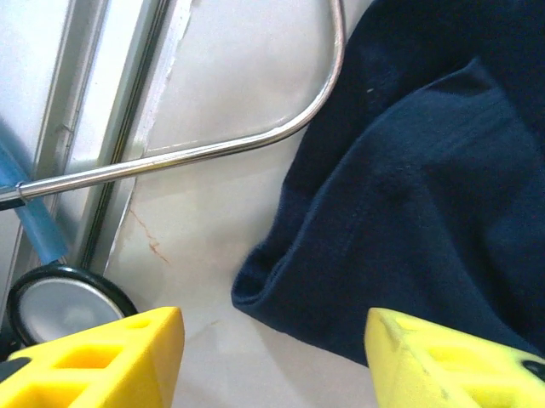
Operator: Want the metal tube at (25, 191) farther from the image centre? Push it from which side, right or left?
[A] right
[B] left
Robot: [A]
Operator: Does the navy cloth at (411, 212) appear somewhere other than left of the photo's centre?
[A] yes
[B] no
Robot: [A]
